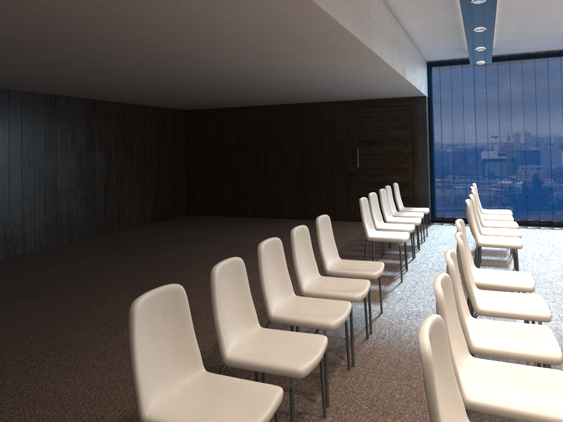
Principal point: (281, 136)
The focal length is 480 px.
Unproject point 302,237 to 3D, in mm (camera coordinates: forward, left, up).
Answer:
(3811, -167, -800)

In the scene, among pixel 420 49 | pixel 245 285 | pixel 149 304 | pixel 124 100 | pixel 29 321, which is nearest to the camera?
pixel 149 304

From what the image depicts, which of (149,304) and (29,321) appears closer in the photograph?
(149,304)

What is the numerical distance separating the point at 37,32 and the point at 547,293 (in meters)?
5.28

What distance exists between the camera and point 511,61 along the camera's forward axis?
8.85 metres

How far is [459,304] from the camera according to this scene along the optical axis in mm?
2514

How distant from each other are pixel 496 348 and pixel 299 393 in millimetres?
1215

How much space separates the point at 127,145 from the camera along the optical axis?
9.45m

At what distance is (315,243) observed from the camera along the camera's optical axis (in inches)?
300

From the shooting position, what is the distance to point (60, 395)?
2.99 m

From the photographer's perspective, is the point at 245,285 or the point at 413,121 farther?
the point at 413,121

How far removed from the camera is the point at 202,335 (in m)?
3.92

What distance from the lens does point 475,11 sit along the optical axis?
16.8 feet

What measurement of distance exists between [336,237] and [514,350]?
5731 mm

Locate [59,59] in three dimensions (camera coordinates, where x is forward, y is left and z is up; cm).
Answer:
(489, 225, 79)

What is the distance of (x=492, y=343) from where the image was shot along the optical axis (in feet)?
8.22

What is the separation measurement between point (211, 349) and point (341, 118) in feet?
22.2

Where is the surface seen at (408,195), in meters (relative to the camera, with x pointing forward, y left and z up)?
(9.35, -2.46, -1.15)

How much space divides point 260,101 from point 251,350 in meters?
7.46

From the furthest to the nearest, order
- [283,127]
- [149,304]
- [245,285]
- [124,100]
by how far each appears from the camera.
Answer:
[283,127]
[124,100]
[245,285]
[149,304]

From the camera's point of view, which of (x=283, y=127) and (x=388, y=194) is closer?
(x=388, y=194)

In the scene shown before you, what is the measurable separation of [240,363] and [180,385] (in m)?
0.35

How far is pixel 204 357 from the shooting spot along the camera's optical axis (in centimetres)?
350
